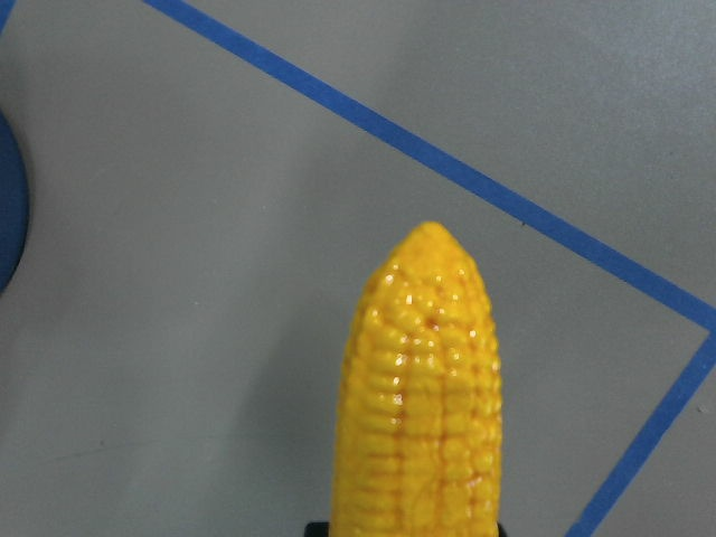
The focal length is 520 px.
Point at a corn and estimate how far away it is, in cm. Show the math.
Pixel: (418, 435)
Edges: (342, 377), (500, 385)
Size in the image = √((500 − 342)² + (385 − 377)²) = 158 px
Actual size ≈ 3.9 cm
Distance from the camera = focal length × actual size / size in the image = 520 × 3.9 / 158 = 12.8 cm
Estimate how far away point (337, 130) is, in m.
0.26
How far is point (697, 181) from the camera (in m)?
0.23
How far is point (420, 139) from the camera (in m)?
0.25
